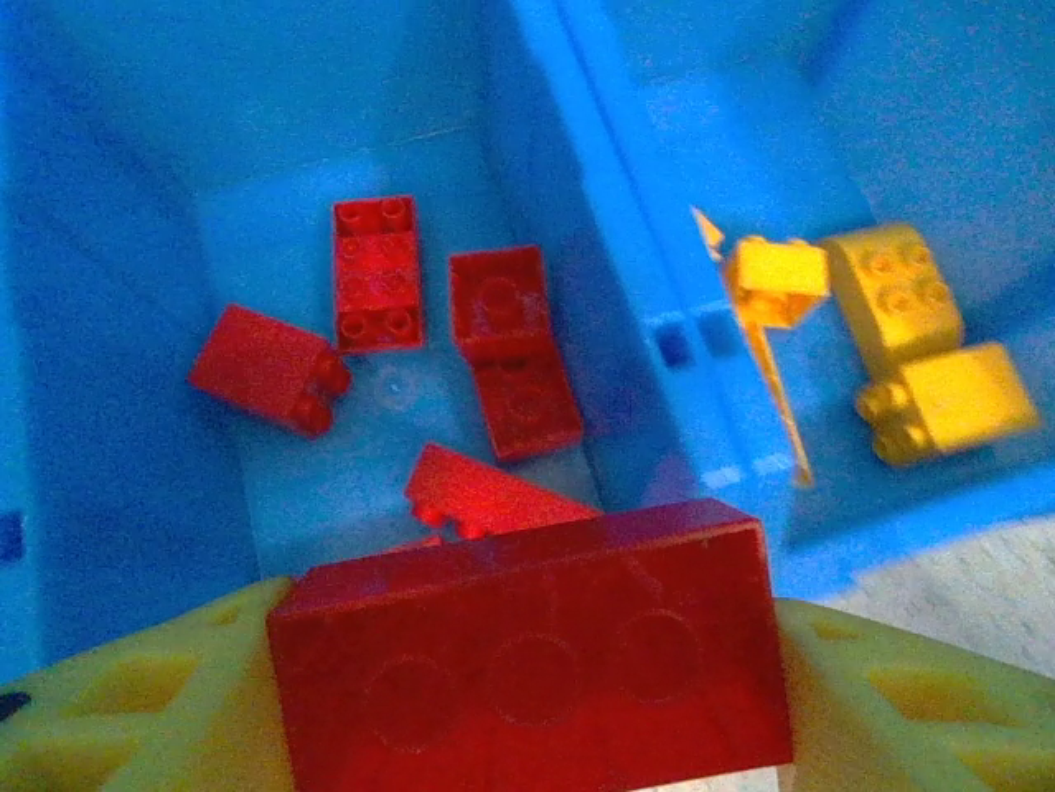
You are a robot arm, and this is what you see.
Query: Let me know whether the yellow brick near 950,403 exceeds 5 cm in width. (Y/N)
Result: N
